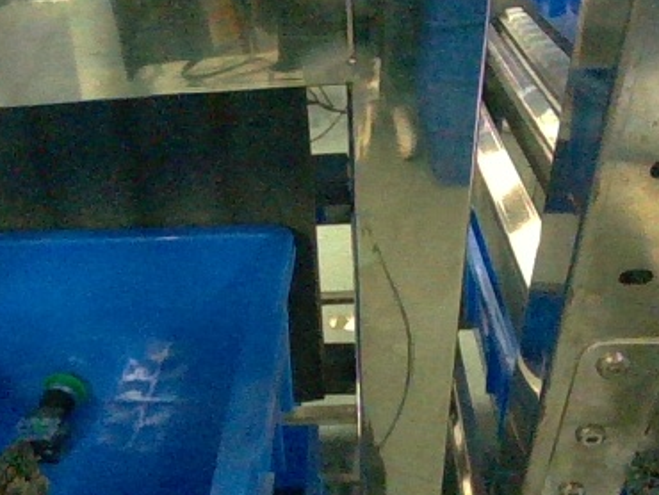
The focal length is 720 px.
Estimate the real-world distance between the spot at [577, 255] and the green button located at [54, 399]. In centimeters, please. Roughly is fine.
46
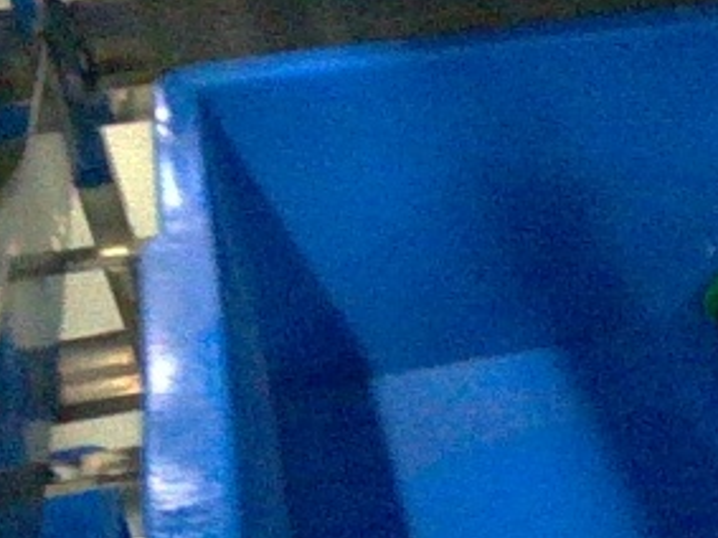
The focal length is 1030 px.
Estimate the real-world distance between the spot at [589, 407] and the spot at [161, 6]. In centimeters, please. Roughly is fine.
25
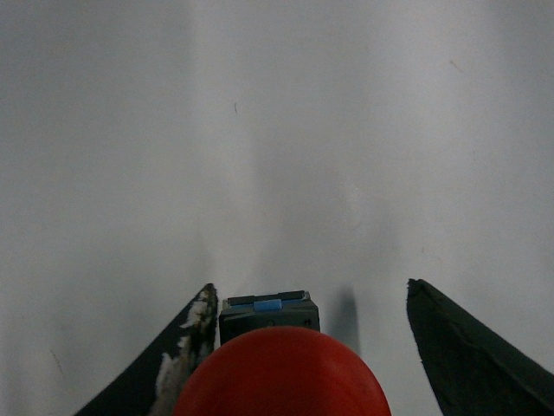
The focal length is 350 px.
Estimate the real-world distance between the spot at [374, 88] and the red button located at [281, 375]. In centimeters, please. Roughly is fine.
11
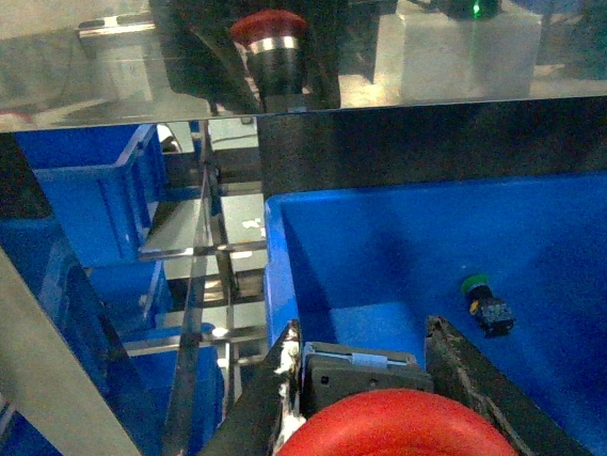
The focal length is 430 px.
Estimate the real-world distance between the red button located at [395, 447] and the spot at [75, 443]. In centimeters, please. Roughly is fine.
23
